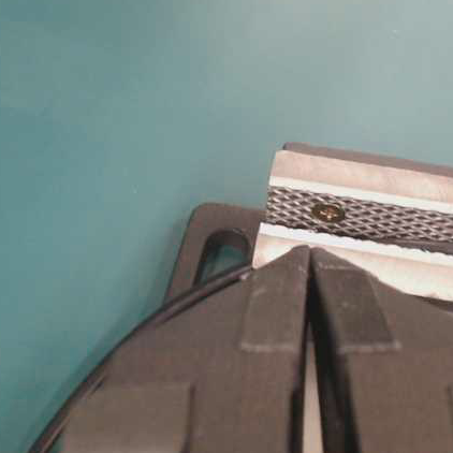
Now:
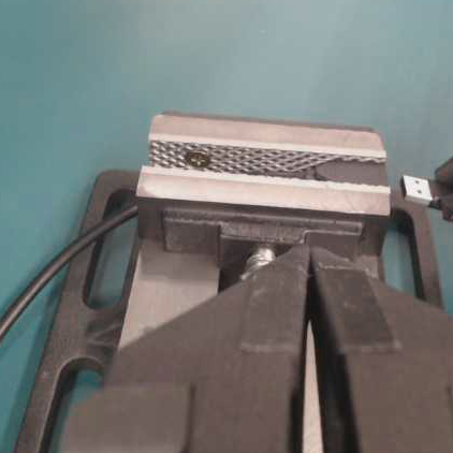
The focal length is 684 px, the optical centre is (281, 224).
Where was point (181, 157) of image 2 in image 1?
[308, 209]
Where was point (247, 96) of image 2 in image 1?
[375, 113]
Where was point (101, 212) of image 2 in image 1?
[196, 260]
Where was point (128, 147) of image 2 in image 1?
[230, 172]
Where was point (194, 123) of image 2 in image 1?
[328, 166]
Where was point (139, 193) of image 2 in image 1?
[256, 263]
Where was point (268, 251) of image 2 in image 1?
hidden
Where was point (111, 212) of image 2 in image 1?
[206, 259]
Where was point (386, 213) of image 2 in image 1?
out of view
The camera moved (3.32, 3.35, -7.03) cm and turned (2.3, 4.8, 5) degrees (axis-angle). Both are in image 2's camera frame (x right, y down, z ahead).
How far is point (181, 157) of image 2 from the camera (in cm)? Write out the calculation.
Match in image 1: (308, 209)
Lens distortion: small
Corrected for the turn = (308, 209) rotated by (-2.3, -4.8, -5) degrees = (251, 237)
Parallax in y = 237 - 157 = 80 px
Pixels from centre = 237 - 224 = 13 px
Depth = (focal length · move down - pixels from centre · move ahead) / parallax = (684 · 3.35 - 13 · (-7.03)) / 80 = (2291.4 - (-91.39)) / 80 = 2382.79 / 80 = 29.8 cm
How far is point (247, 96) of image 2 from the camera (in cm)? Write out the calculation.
Match in image 1: (375, 113)
Lens distortion: small
Corrected for the turn = (375, 113) rotated by (-2.3, -4.8, -5) degrees = (308, 137)
Parallax in x = 308 - 247 = 61 px
Pixels from centre = 308 - 281 = 27 px
Depth = (focal length · move right - pixels from centre · move ahead) / parallax = (684 · 3.32 - 27 · (-7.03)) / 61 = (2270.88 - (-189.81)) / 61 = 2460.69 / 61 = 40.3 cm
